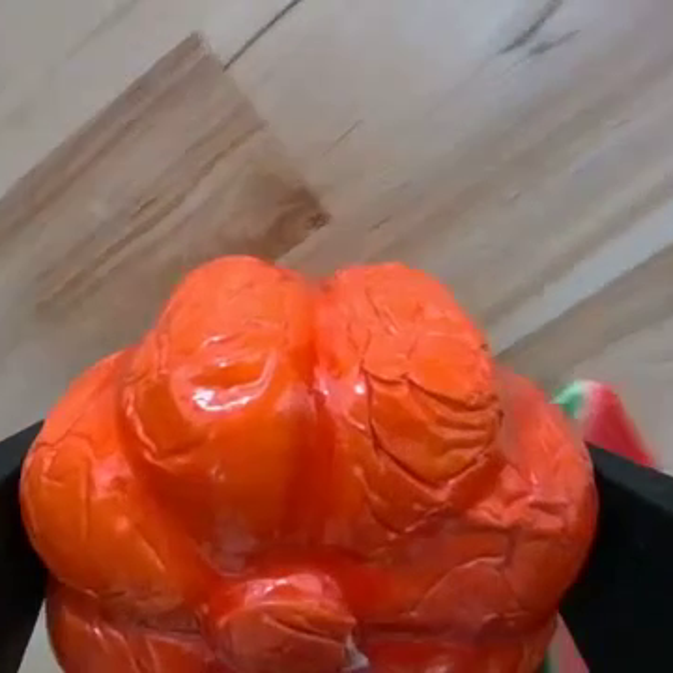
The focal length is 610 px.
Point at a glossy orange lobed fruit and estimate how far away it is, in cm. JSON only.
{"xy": [300, 449], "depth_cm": 6.3}
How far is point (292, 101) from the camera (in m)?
0.119
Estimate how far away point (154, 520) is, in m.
0.066
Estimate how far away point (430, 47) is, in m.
0.115
